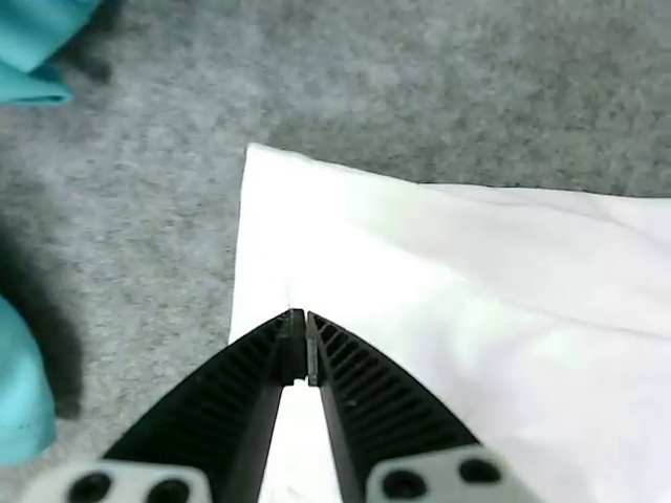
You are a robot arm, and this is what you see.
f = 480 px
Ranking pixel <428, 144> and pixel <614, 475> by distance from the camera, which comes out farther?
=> Pixel <614, 475>
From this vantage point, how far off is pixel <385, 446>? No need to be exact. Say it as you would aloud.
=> Eight centimetres
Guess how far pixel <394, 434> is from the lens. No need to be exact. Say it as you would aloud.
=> Nine centimetres
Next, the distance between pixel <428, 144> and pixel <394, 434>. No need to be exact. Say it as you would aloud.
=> Ten centimetres
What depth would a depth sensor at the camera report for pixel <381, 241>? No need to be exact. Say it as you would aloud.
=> Seventeen centimetres
